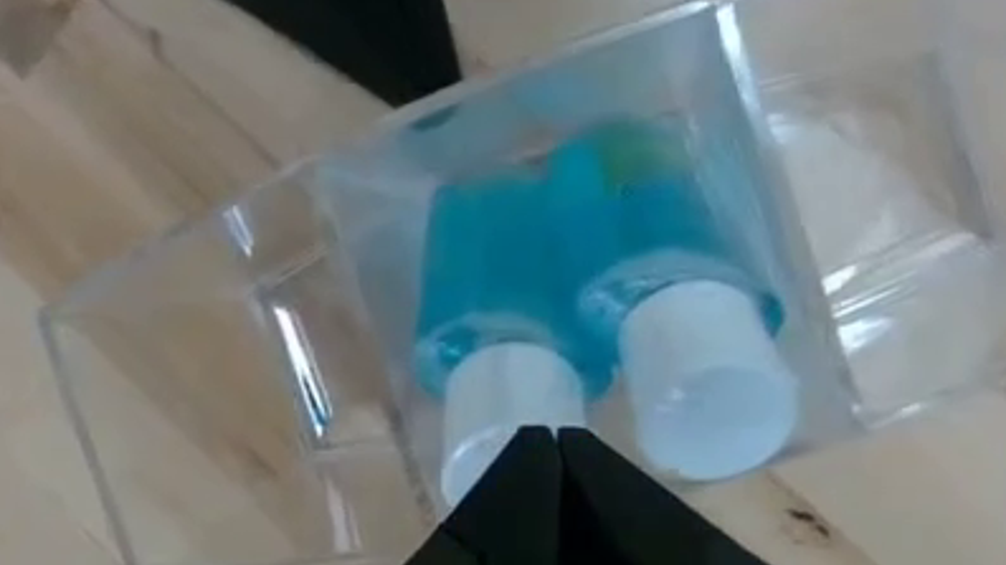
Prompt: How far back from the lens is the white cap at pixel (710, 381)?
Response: It's 4.4 in away.

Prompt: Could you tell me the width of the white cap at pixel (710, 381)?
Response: Looks like 0.8 in.

